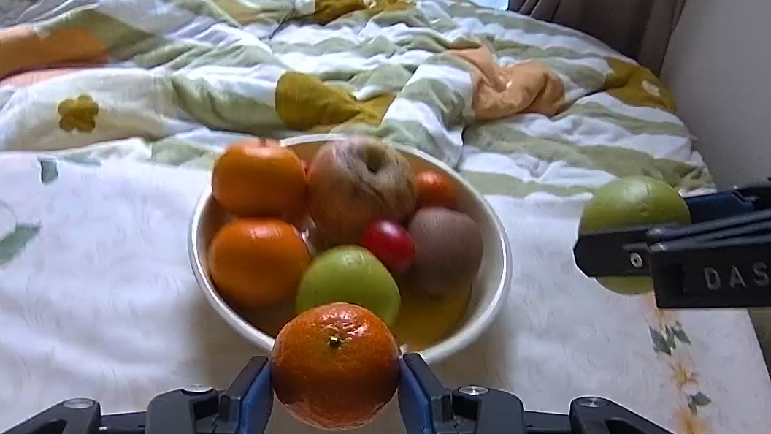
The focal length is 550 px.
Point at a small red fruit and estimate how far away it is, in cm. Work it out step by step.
Location: (388, 242)
Edges: (370, 225), (411, 263)
Size in the image = √((411 − 370)² + (263 − 225)²) = 56 px
Actual size ≈ 3.1 cm
Distance from the camera = focal length × actual size ÷ size in the image = 550 × 3.1 ÷ 56 = 30.4 cm
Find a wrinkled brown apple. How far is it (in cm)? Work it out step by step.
Location: (362, 181)
Edges: (308, 196), (416, 183)
Size in the image = √((416 − 308)² + (196 − 183)²) = 109 px
Actual size ≈ 6.5 cm
Distance from the camera = focal length × actual size ÷ size in the image = 550 × 6.5 ÷ 109 = 32.8 cm
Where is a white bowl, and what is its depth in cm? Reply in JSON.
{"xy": [498, 246], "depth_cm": 32.7}
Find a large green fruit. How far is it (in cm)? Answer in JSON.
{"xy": [634, 207], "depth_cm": 19.2}
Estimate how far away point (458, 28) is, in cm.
98.5
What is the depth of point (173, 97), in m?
0.737
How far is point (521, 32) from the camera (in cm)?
109.7
